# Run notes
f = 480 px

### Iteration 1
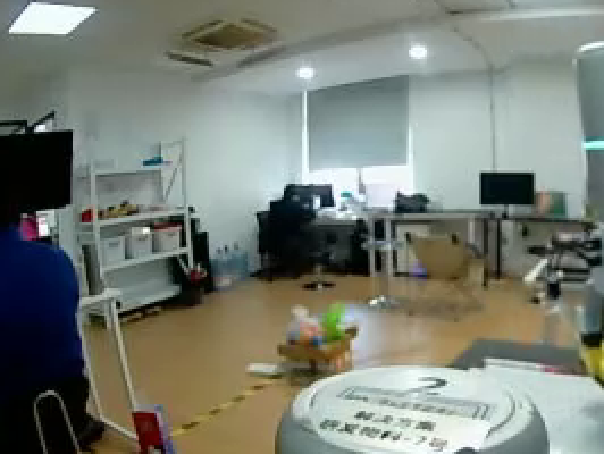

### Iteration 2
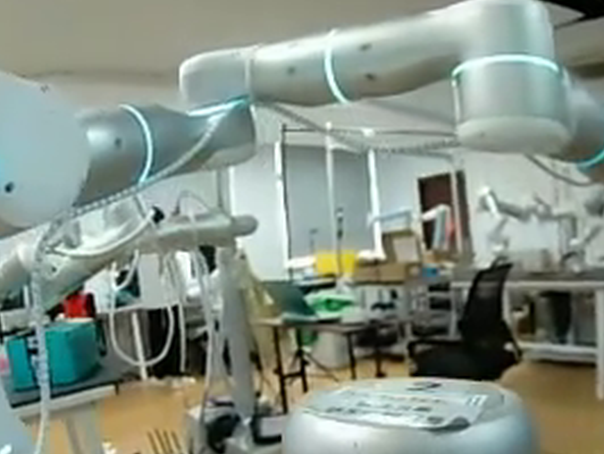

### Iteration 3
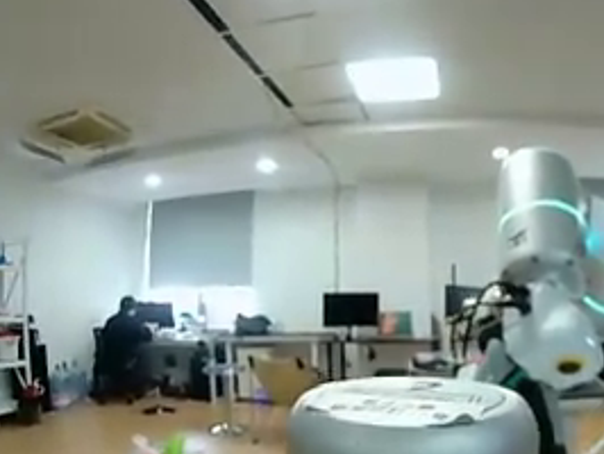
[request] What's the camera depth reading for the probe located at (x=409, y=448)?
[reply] 0.07 meters
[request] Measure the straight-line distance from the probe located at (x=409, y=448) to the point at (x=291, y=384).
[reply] 3.54 meters
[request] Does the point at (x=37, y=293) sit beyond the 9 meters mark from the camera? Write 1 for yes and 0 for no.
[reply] 0
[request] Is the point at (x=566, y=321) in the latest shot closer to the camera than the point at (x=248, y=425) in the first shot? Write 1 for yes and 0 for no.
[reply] 1
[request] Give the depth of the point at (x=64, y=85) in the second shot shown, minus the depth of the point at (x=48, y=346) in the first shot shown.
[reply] 2.18 meters
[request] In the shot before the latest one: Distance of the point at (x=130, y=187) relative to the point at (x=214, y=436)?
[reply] 1.89 meters
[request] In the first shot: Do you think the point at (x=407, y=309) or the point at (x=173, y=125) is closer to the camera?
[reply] the point at (x=407, y=309)
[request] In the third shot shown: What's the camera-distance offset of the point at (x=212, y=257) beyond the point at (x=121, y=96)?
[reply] 2.13 meters
